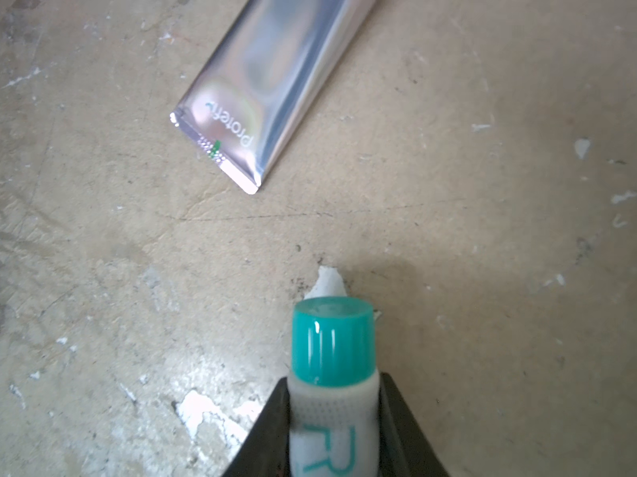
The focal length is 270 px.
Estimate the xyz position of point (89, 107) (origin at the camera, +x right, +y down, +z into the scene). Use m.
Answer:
(-0.115, -0.062, 0.141)

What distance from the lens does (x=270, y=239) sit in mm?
117

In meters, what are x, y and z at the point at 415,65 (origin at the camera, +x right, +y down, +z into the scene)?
(0.041, -0.069, 0.112)

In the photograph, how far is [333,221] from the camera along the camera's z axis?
0.369 feet

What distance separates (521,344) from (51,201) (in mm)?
220

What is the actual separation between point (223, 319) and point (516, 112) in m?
0.144

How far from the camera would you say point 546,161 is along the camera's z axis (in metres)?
0.099

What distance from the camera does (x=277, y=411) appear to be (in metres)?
0.075

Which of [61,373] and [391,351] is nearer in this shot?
[391,351]

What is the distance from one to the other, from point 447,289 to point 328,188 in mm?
61

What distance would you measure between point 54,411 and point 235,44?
0.174m

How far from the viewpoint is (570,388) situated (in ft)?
0.299

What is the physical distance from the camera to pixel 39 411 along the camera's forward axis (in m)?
0.131

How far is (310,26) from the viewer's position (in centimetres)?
10.4

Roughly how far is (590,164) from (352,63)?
4.00 inches

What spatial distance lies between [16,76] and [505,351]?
0.875ft

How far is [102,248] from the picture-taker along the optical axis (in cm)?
13.2

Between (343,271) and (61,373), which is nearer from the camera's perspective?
(343,271)

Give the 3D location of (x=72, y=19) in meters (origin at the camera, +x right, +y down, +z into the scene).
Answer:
(-0.130, -0.108, 0.148)

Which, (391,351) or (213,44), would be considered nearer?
(391,351)

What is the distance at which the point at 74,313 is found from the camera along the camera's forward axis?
0.434 feet
